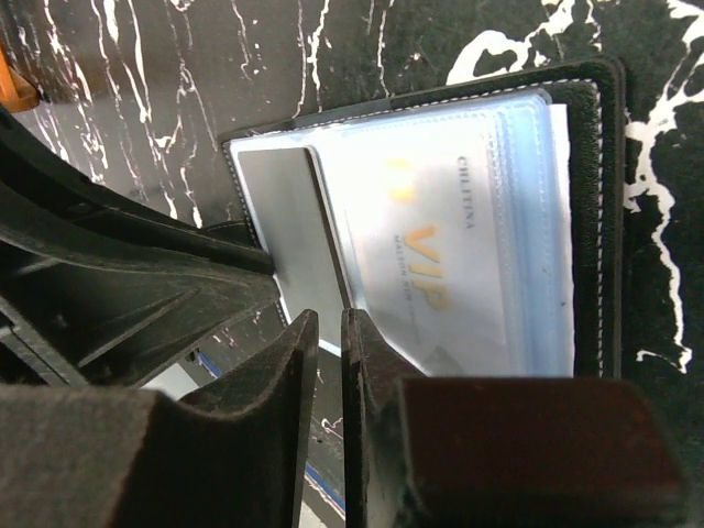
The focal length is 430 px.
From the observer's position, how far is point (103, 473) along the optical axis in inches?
1.19

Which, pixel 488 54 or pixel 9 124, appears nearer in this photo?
pixel 488 54

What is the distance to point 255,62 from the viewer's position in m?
0.158

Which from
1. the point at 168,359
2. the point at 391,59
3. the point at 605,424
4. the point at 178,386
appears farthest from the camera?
the point at 178,386

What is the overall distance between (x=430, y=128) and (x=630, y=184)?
0.047 m

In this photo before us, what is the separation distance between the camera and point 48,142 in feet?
1.426

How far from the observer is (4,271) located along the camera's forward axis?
0.422 ft

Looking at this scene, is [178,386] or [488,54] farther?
[178,386]

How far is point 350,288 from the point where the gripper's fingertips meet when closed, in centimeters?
1.4

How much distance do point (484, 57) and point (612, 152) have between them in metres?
0.036

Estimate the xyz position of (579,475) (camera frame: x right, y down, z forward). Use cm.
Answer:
(1.6, 1.4, 3.0)

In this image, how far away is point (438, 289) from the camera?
0.125m

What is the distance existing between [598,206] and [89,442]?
99 millimetres

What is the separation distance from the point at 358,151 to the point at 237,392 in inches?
3.12

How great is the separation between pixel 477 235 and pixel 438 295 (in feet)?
0.076

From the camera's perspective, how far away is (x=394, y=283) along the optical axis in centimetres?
13.7

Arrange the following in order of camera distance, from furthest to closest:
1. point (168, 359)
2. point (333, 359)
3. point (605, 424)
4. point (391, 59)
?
point (333, 359)
point (168, 359)
point (391, 59)
point (605, 424)

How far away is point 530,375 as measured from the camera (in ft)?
0.381

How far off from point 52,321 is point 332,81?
0.402 feet

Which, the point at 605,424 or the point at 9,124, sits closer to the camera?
the point at 605,424

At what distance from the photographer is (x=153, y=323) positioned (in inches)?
6.75

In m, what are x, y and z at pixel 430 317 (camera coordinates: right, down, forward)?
(0.024, 0.015, 0.131)

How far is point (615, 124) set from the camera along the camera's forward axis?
86mm

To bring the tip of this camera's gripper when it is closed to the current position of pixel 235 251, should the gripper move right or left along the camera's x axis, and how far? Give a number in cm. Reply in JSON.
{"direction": "left", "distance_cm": 4.2}

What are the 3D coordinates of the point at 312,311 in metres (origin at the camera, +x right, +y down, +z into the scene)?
(-0.014, 0.016, 0.157)

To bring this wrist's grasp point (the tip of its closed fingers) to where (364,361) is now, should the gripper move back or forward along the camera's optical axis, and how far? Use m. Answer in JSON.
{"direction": "back", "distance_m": 0.053}

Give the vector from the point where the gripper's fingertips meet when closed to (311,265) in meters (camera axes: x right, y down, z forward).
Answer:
(-0.008, -0.018, 0.021)
